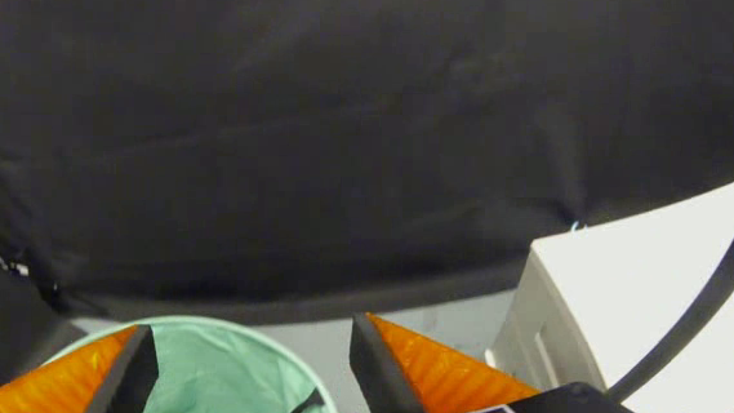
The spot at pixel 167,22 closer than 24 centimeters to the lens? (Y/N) N.
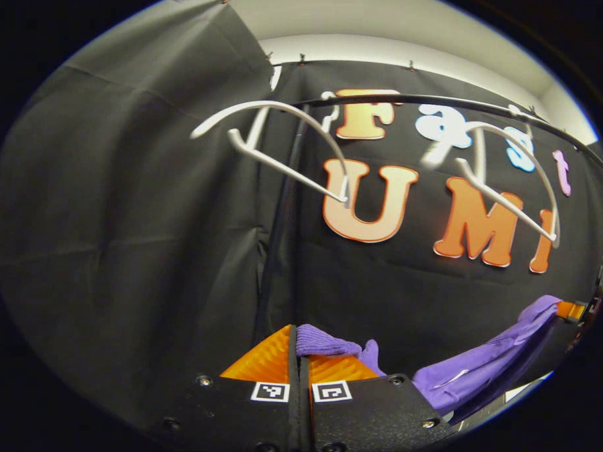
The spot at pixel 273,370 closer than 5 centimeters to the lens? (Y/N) N.
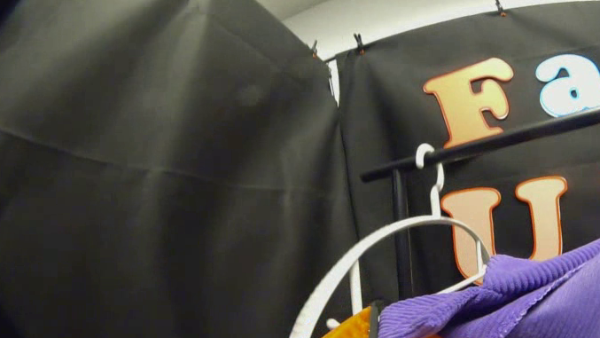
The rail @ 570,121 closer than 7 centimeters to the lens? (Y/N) N.
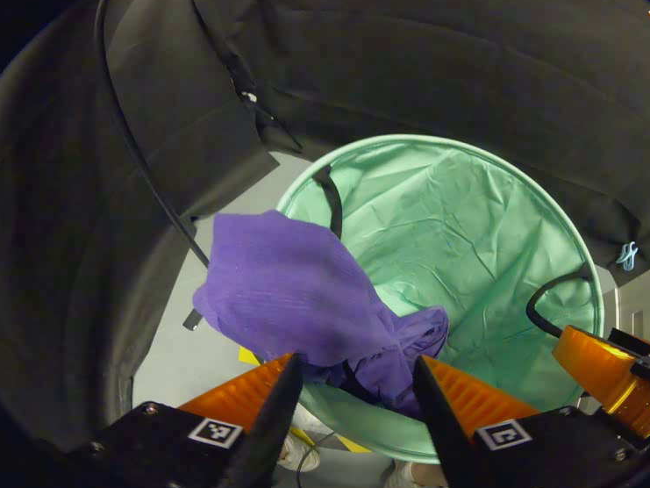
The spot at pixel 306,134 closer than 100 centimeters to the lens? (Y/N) Y.
